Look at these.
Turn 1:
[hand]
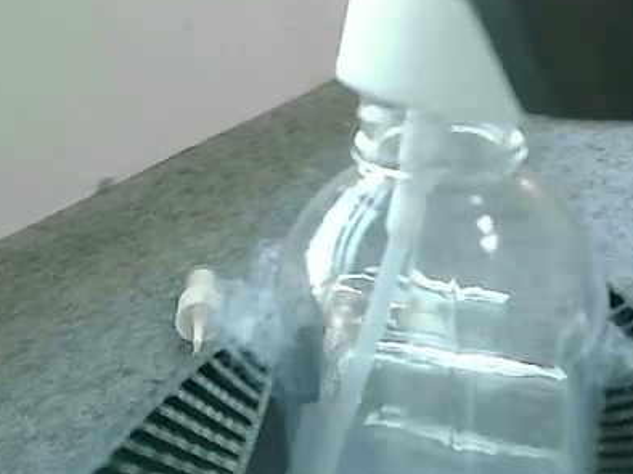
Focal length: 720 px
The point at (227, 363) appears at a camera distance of 112 mm.
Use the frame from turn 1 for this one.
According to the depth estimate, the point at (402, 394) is 103 mm from the camera.
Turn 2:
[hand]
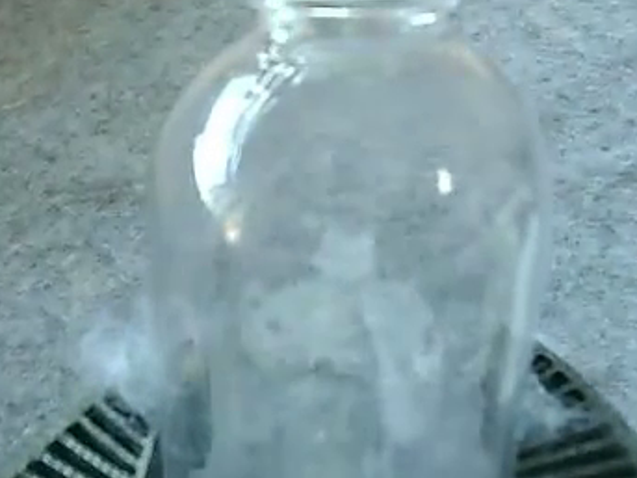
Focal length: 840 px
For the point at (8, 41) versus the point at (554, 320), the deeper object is the point at (8, 41).
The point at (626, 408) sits 232 mm from the camera.
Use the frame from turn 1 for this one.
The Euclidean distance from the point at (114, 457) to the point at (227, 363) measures 23 mm.
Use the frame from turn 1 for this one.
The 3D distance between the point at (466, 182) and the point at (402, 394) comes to 31 mm.
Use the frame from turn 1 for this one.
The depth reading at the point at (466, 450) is 102 mm.
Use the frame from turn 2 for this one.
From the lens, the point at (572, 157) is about 307 mm away.
